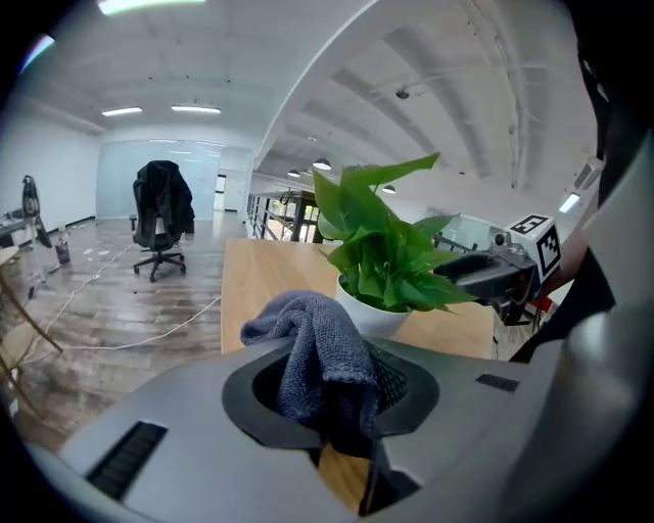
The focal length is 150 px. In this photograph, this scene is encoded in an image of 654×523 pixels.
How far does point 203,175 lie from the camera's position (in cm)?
335.8

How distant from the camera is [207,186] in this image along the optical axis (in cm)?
355.3

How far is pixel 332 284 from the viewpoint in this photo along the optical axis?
427mm

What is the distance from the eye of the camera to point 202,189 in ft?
11.430
